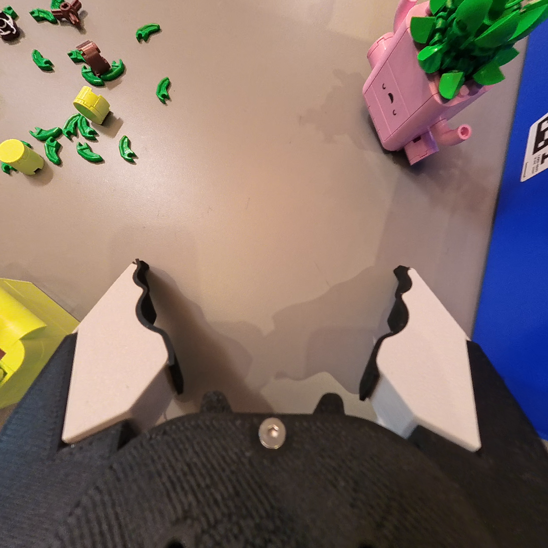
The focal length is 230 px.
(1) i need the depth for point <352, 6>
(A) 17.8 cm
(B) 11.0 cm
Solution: (A)
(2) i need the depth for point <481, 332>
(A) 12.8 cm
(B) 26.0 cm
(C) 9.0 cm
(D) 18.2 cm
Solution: (A)
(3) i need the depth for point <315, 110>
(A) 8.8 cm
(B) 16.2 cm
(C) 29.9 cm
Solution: (B)
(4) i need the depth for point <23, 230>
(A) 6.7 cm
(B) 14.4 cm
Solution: (B)
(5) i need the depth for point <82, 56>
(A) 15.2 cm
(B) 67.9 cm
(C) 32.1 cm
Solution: (A)
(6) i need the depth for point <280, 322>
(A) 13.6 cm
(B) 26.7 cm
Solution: (A)
